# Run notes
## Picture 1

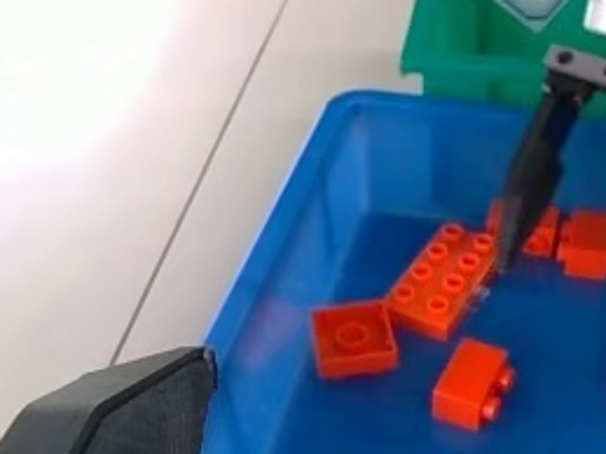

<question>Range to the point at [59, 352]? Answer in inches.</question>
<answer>14.8 in.</answer>
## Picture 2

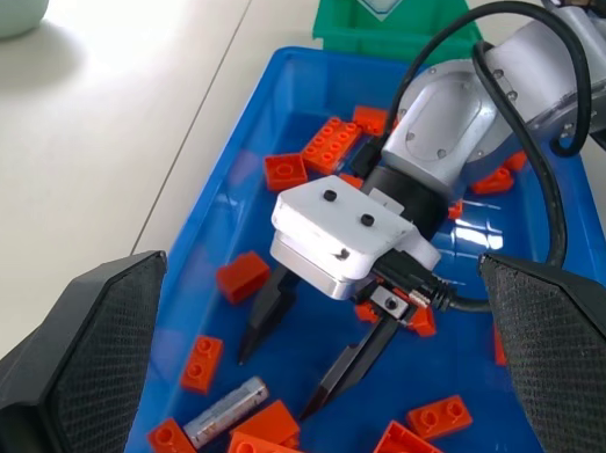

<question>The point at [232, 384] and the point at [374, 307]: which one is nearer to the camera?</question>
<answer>The point at [374, 307].</answer>
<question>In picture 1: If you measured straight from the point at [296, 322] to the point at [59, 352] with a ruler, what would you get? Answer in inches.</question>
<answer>4.0 in.</answer>
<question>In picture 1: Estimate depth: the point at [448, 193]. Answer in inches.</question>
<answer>15.9 in.</answer>
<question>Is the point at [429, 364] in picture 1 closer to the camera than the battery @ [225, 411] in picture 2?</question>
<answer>No.</answer>
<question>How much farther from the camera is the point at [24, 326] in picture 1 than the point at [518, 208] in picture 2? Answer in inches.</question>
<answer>2.2 in.</answer>
